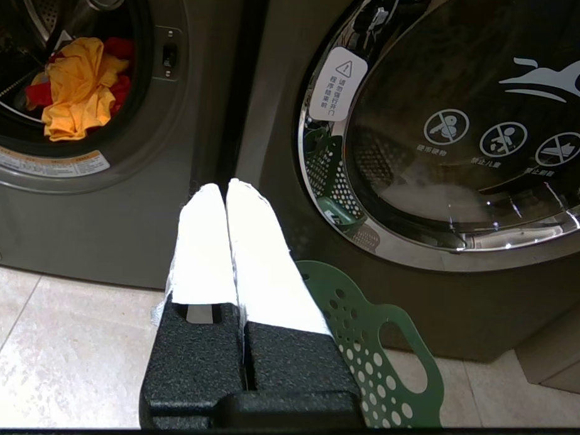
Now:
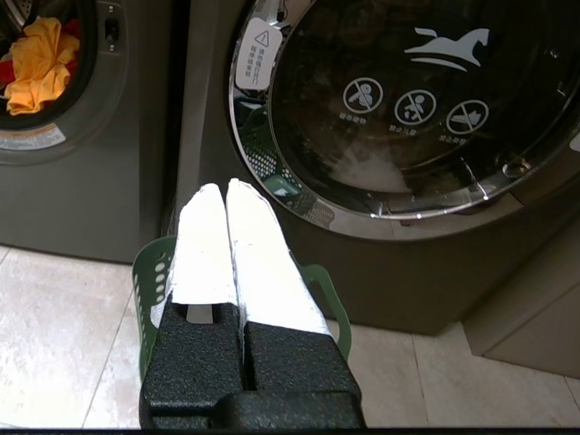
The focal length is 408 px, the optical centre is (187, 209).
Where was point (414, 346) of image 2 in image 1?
[467, 373]
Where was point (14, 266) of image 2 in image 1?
[47, 294]
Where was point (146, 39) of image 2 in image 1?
[209, 66]
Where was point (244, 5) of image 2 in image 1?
[327, 34]
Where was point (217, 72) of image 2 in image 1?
[287, 102]
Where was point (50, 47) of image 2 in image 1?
[91, 69]
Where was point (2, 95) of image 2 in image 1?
[39, 119]
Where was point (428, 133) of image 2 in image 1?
[514, 165]
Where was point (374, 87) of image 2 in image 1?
[460, 119]
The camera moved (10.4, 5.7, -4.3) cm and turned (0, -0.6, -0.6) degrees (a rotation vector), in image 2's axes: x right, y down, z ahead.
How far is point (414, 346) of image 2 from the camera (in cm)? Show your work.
Same point in image 1: (467, 373)
Lens distortion: too large to triangulate
Depth by eye: about 91.6 cm
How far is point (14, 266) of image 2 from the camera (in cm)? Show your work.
Same point in image 1: (47, 294)
Lens distortion: small
Corrected for the turn = (47, 294) rotated by (0, 0.6, 0.6) degrees = (51, 292)
Disparity in x = 51 - 14 = 37 px
Pixels from centre = 51 - 187 = -136 px
Depth = (focal length * move right - pixels from centre * move ahead) / disparity = (408 * 10.4 - (-136) * (-4.3)) / 37 = (4243.2 - 584.8) / 37 = 3658.4 / 37 = 98.9 cm
